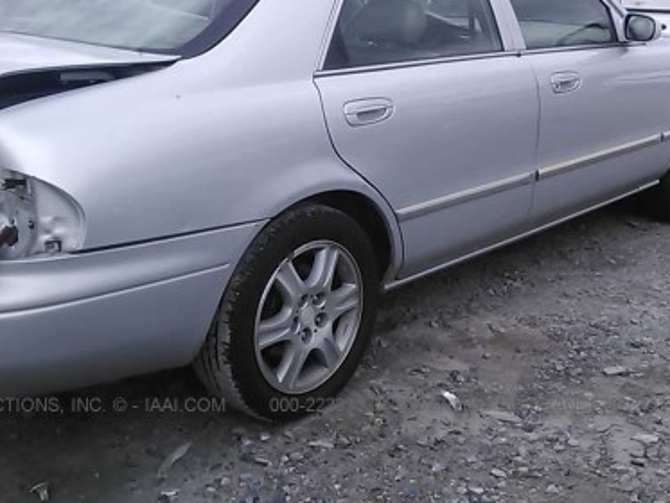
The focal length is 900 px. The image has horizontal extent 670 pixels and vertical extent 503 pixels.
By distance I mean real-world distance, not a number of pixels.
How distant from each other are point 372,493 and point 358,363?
611 mm

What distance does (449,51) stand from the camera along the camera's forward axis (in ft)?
10.9

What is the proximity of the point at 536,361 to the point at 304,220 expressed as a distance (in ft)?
3.94

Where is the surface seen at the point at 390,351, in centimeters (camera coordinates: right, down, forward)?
(21, 38, 348)

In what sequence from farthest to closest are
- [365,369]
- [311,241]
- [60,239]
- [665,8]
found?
[665,8] → [365,369] → [311,241] → [60,239]

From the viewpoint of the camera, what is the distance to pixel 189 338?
2540mm

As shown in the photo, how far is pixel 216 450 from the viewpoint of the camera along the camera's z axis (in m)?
2.82

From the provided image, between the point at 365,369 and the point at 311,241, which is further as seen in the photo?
the point at 365,369

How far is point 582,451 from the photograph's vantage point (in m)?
2.87

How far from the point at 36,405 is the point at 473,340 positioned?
5.43ft

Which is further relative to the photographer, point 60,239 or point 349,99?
point 349,99

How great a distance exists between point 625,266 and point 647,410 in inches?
54.0

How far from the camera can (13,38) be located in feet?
9.30

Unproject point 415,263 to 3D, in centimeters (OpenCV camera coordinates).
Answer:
(29, 4, 331)

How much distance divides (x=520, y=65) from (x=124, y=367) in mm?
1998

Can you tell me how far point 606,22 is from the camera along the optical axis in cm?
415

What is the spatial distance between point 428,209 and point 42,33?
1.46m

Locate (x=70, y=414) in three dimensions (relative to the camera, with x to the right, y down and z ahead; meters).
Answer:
(-0.88, 0.54, 2.98)

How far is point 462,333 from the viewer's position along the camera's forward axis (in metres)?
3.65

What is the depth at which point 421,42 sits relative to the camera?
324cm

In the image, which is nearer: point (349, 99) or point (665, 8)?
point (349, 99)

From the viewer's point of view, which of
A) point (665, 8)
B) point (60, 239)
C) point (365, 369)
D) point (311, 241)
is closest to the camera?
point (60, 239)

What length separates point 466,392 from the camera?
3.21 metres
